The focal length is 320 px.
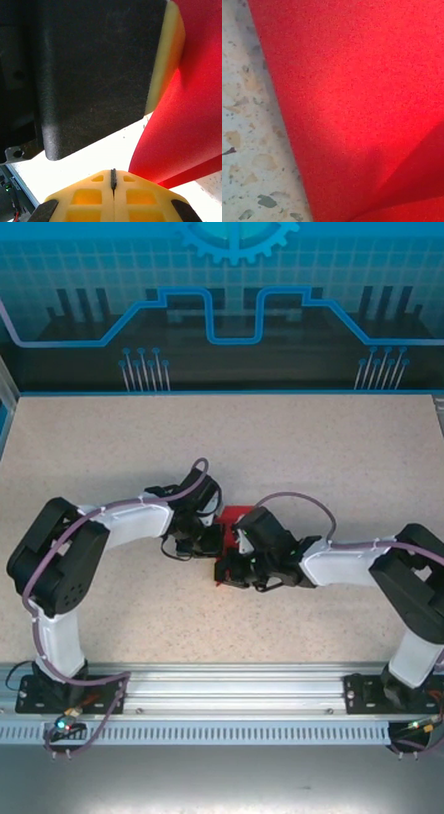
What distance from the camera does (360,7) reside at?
7.7cm

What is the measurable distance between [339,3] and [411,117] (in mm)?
35

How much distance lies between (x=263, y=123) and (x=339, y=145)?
0.064ft

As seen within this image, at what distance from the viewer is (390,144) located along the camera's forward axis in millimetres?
87

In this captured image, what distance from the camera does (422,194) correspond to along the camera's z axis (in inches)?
3.61

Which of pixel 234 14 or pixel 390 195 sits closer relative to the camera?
pixel 234 14

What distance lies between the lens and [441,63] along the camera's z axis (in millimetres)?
87

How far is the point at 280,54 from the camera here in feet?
0.237

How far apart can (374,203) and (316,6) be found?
0.053 metres

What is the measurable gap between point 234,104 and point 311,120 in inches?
0.70

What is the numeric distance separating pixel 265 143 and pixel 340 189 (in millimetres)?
23

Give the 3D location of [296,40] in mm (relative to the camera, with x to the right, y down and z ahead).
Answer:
(-8, -15, 73)

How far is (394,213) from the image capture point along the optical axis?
8.9cm

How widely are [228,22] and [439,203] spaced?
0.074 meters

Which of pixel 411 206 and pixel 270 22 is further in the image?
pixel 411 206

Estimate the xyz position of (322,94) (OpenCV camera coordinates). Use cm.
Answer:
(-0.2, -0.4, 7.7)

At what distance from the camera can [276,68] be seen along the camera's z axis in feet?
0.238

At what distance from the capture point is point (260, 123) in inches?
2.95

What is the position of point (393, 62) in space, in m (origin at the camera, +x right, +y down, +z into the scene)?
(0.015, -0.012, 0.082)

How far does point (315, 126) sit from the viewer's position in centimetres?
7.8
